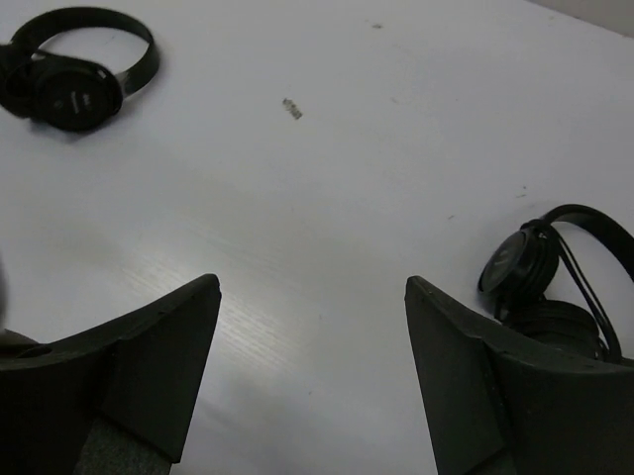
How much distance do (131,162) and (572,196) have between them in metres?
0.452

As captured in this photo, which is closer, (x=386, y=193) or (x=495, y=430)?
(x=495, y=430)

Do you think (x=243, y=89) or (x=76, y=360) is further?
(x=243, y=89)

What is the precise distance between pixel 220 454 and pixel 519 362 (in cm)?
29.4

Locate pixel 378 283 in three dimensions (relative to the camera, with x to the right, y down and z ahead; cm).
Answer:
(4.8, 4.4, 35.3)

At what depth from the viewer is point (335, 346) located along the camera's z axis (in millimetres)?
330

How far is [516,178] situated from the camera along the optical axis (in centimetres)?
40.2

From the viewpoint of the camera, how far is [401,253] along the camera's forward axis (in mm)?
365

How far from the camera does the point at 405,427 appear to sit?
30.8cm

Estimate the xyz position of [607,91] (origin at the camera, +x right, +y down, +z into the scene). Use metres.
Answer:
(0.333, -0.169, 0.454)

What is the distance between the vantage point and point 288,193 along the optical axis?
1.261 ft

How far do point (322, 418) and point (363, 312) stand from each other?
92mm

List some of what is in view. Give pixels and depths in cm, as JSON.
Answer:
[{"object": "black headset", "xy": [73, 73], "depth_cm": 35.7}]

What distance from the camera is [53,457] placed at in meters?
0.065

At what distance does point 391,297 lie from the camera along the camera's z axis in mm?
348

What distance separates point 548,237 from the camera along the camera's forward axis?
12.29 inches

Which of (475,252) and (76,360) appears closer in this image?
(76,360)

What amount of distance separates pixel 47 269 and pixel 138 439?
0.332 meters
